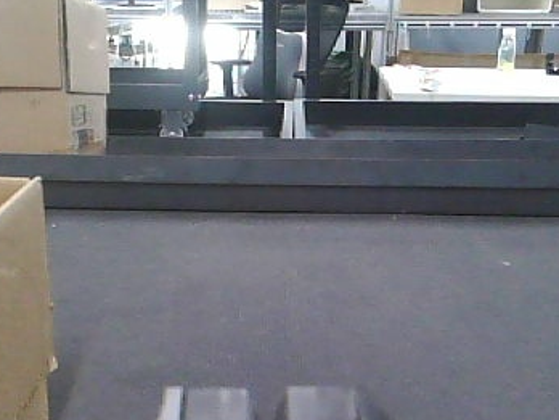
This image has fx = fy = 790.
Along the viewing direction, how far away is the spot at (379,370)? It's about 0.692 meters away.
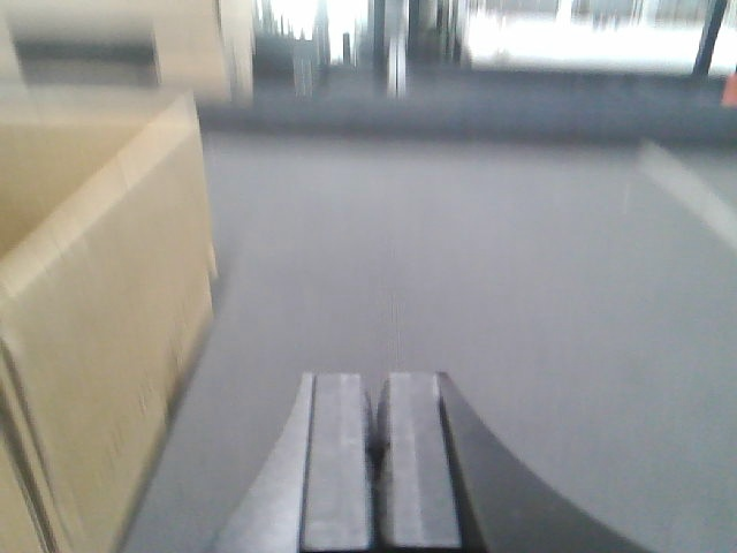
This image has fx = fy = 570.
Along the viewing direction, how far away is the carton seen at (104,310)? It's about 0.316 meters away.
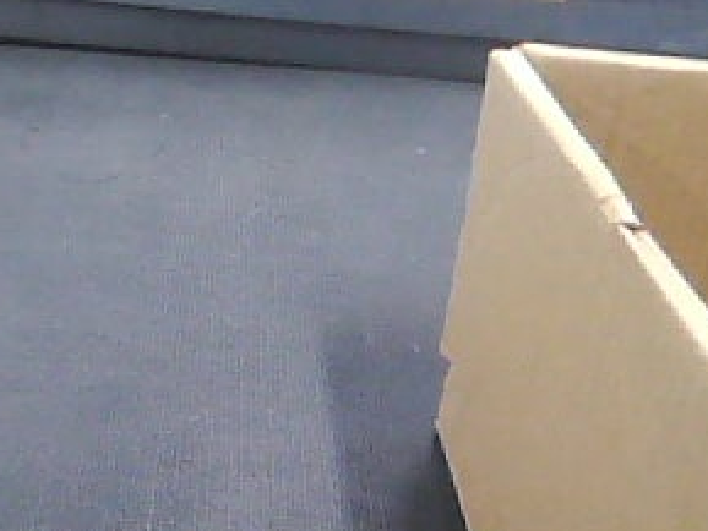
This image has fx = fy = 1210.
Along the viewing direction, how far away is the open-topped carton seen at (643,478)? It's about 0.335 meters away.
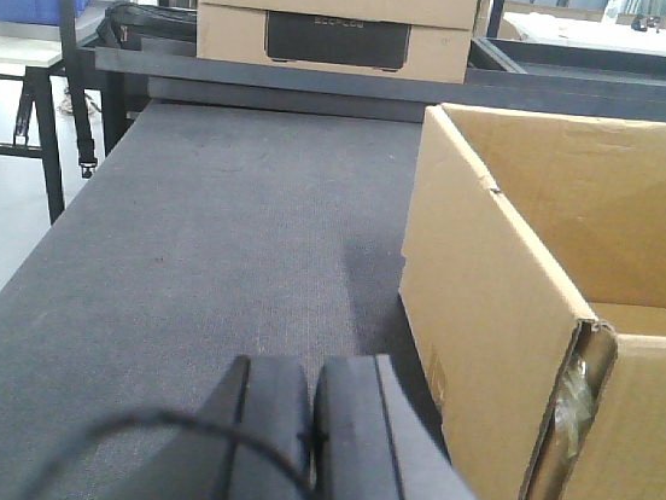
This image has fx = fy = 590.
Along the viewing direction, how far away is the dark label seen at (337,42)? It's about 1.008 meters away.
